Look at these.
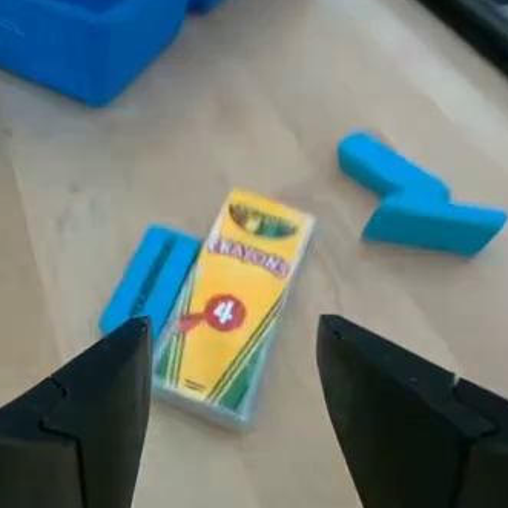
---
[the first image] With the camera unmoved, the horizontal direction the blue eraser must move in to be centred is right.
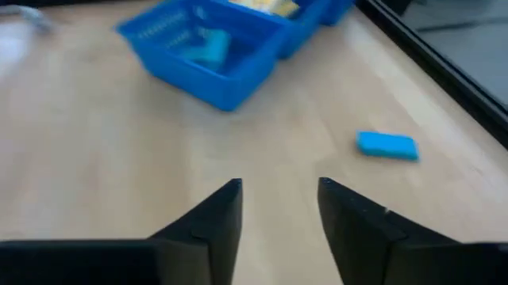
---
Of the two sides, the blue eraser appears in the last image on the right.
